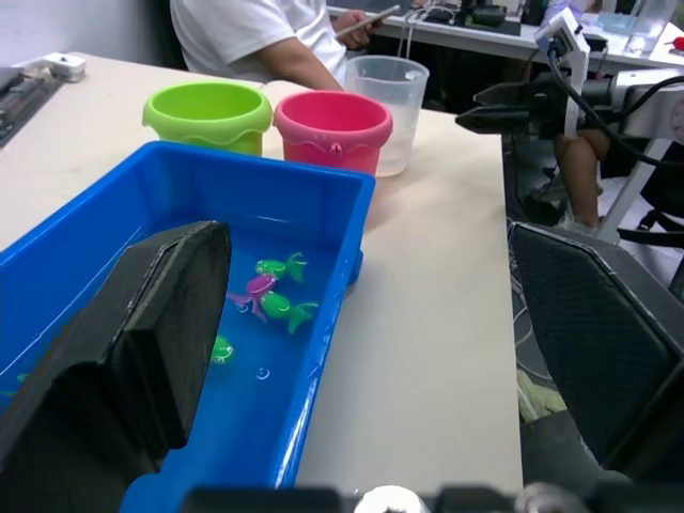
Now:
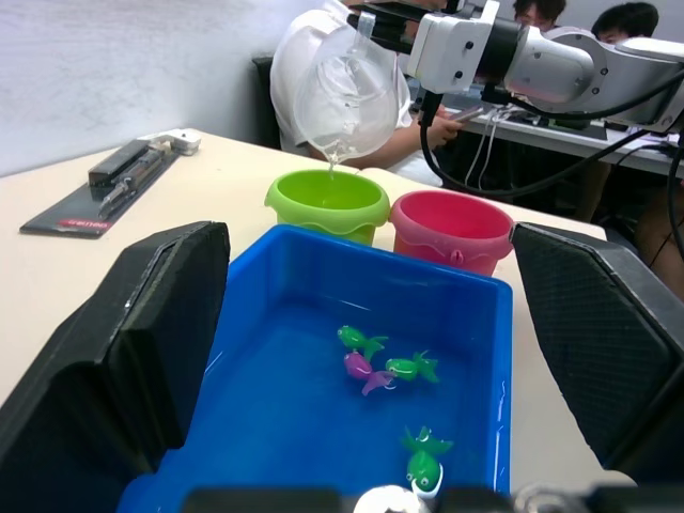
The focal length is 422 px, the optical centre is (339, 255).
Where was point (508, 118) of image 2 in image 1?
[425, 18]
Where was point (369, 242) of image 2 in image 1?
[255, 148]
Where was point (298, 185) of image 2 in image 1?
[175, 100]
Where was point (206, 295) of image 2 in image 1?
on the gripper
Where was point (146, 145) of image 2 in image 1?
[20, 74]
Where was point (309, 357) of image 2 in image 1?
hidden
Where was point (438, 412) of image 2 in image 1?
[318, 298]
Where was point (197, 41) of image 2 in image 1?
out of view
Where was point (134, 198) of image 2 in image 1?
[11, 133]
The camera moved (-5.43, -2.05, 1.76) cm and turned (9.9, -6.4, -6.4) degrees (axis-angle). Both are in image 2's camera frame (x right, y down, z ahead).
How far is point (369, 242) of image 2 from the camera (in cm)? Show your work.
Same point in image 1: (255, 148)
Lens distortion: small
Corrected for the turn = (255, 148) rotated by (-9.9, 6.4, 6.4) degrees = (313, 218)
Disparity in x = 313 − 369 = -56 px
Pixels from centre = 313 − 339 = -26 px
Depth = (focal length × move right − pixels from centre × move ahead) / disparity = (422 × (-5.43) − (-26) × 1.76) / (-56) = (-2291.46 − (-45.76)) / (-56) = -2245.7 / (-56) = 40.1 cm
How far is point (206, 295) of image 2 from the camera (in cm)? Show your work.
Same point in image 1: it moves with the camera, so can't triangulate
Depth by eye ≈ 8.1 cm
